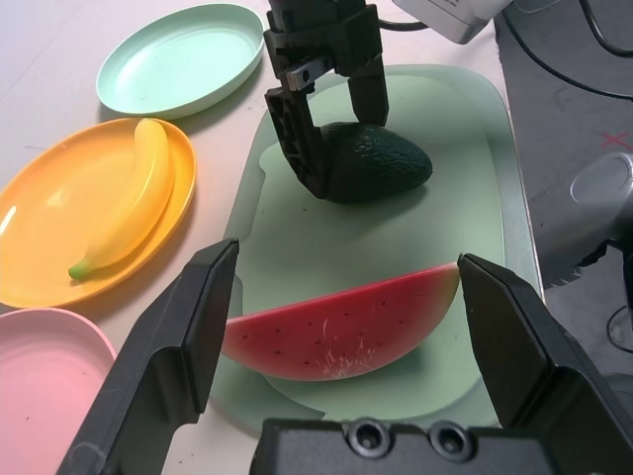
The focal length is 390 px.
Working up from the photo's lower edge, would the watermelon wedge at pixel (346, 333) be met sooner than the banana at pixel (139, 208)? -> Yes.
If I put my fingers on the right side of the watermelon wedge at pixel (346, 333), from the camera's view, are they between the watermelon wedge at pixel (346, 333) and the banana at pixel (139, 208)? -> No.
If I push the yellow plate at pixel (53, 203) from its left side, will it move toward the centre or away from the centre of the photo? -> Toward the centre.
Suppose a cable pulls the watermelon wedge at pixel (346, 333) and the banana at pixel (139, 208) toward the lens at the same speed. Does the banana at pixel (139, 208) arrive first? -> No.
